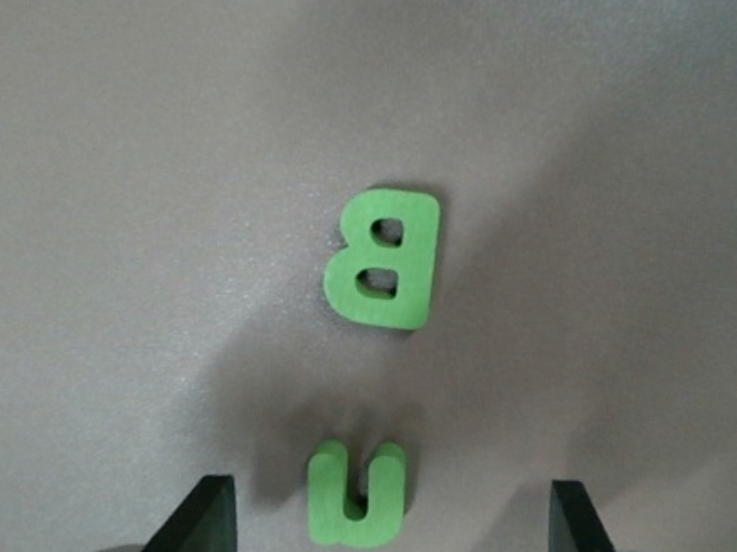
The small green letter seen at [402, 308] has a depth from the camera of 150 millimeters.
To line the gripper up with the small green letter seen at [402, 308], it needs to move 4 millimeters right.
